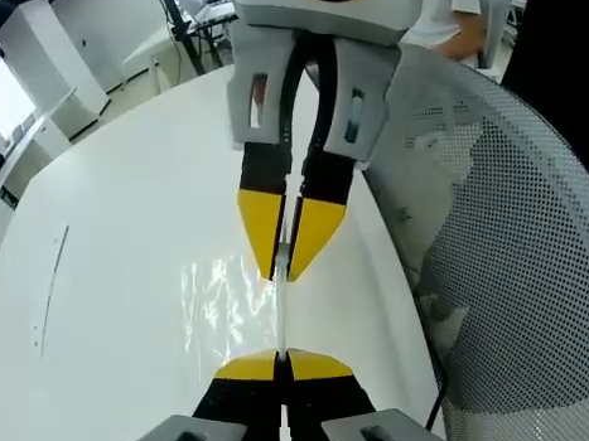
Quick check: how far is the table at (95, 339) from the spot at pixel (111, 231)? No need to be exact. Use a full sentence.
As the crow flies, the table at (95, 339) to the spot at pixel (111, 231) is 19 cm.
Can you tell how far the spot at pixel (401, 347) is from the camera? No need to be exact. Use a full sentence.
The photo places the spot at pixel (401, 347) at a depth of 21 cm.
Is the table at (95, 339) nearer than 12 cm to the camera or not?
nope
